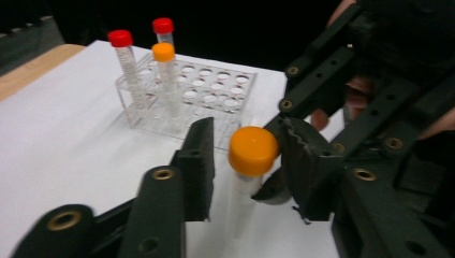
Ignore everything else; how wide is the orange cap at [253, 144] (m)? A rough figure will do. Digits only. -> 0.02
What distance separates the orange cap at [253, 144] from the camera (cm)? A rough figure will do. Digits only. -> 10
